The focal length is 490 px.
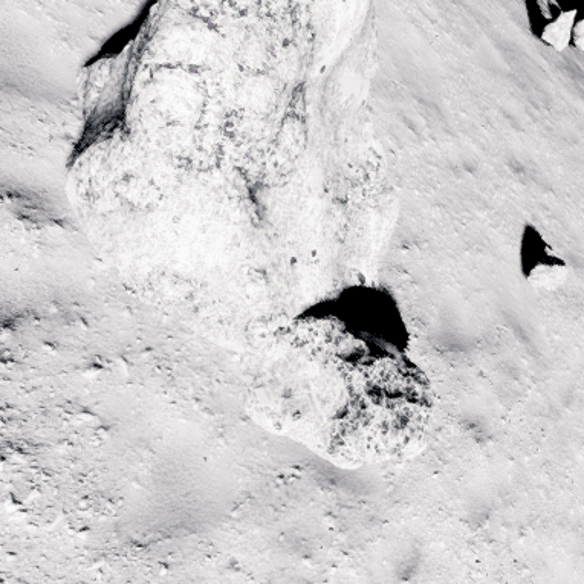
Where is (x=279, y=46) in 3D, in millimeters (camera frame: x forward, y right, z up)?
(3808, -101, 1889)

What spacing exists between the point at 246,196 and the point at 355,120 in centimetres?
214

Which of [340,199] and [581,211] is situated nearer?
[340,199]

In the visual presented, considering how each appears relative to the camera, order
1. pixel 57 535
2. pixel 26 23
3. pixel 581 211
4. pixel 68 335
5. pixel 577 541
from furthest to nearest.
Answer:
pixel 581 211 → pixel 577 541 → pixel 26 23 → pixel 68 335 → pixel 57 535

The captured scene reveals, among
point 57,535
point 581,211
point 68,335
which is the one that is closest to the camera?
point 57,535

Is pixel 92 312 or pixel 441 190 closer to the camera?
pixel 92 312

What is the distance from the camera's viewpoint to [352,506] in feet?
16.8

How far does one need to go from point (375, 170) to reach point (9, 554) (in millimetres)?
5099

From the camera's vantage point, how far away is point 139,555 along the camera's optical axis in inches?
151

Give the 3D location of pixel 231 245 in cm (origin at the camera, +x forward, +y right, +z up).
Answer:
(419, -52, 40)

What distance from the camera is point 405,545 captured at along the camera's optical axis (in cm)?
537

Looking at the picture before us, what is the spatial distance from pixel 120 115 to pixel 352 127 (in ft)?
8.66

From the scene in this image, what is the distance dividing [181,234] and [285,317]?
4.31ft

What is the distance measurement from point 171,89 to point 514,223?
270 inches

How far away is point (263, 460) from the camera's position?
4.69m

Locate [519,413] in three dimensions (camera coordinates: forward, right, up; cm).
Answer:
(717, 333, -179)

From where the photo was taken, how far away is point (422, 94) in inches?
318

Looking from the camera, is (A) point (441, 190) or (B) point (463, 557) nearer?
(B) point (463, 557)

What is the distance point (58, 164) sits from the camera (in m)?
4.42

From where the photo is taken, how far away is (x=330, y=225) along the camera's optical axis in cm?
528

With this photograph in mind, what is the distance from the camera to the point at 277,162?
447 centimetres

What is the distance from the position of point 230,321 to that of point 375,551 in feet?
9.52

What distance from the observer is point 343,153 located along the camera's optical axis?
5497mm
